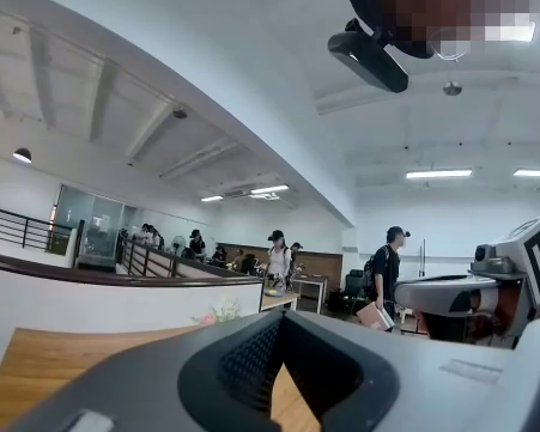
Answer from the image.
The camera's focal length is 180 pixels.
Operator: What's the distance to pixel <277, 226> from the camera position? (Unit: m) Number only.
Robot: 5.54
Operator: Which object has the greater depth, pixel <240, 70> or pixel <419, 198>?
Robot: pixel <419, 198>
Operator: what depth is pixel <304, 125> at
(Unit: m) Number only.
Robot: 2.13
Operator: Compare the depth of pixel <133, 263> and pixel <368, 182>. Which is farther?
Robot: pixel <368, 182>
